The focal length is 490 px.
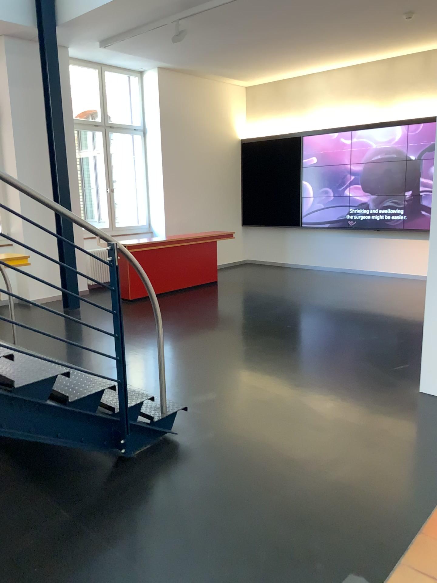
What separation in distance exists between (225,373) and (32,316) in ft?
7.56

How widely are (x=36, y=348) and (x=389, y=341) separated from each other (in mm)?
3710

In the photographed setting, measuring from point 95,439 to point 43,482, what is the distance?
15.2 inches

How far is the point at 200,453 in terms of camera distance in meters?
3.06

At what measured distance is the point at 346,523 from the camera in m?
2.39

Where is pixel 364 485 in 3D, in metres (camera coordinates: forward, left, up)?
(2.70, -0.81, -1.11)

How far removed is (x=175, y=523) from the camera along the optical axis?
7.92 ft

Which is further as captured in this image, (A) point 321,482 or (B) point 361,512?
(A) point 321,482

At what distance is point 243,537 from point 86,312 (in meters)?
1.36

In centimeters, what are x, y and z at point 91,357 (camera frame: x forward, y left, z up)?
(265, 69, -40)

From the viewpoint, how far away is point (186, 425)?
341cm

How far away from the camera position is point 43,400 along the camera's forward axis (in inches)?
104

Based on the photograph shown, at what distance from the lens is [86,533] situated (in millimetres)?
2359

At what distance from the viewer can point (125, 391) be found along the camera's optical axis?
2.93 m

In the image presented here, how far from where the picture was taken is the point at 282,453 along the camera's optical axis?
3.04 metres

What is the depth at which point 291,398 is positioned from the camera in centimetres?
381

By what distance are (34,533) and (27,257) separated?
1.34 meters

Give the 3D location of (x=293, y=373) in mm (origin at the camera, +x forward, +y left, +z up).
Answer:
(4309, -675, -784)

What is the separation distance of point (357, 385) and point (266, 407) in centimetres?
87
